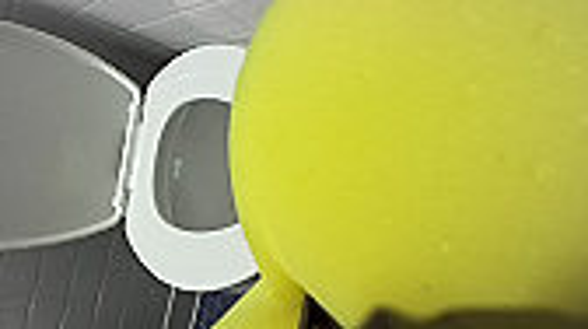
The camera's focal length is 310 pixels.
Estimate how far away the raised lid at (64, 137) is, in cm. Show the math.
Actual span ≈ 35.0 cm
Endpoints: (64, 43), (64, 239)
Span in the image = 239 - 43 = 196 px
Depth = focal length · actual span / span in the image = 310 · 35.0 / 196 = 55.4 cm
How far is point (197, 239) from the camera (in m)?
0.44
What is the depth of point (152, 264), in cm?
49.9
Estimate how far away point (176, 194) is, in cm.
57.0
